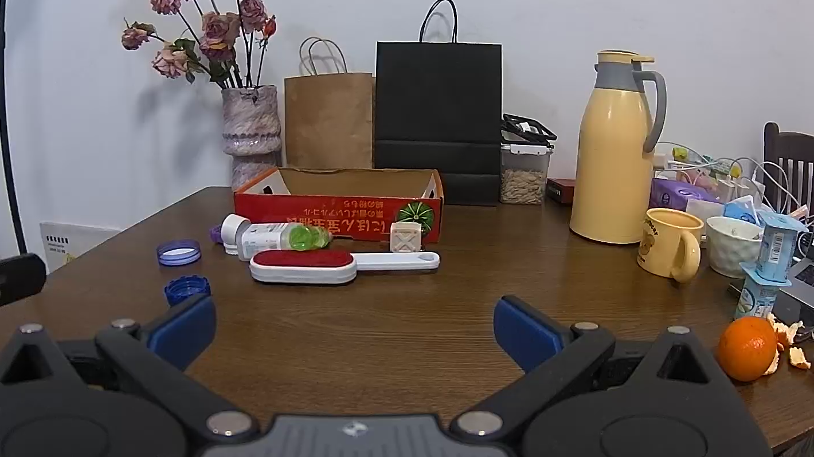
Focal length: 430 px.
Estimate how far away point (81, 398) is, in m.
0.053
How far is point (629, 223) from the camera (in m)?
0.602
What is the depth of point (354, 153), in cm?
91.6
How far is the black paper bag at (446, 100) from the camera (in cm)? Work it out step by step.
Real size ≈ 25.7 cm
Edge pixels: (375, 99), (501, 102)
Apparent size = √((501 - 375)² + (102 - 99)²) = 126 px
Distance = focal length · real size / apparent size = 430 · 25.7 / 126 = 87.7 cm
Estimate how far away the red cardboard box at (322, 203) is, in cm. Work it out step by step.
Real size ≈ 33.3 cm
Edge pixels: (234, 202), (442, 206)
Apparent size = √((442 - 234)² + (206 - 202)²) = 208 px
Distance = focal length · real size / apparent size = 430 · 33.3 / 208 = 68.8 cm
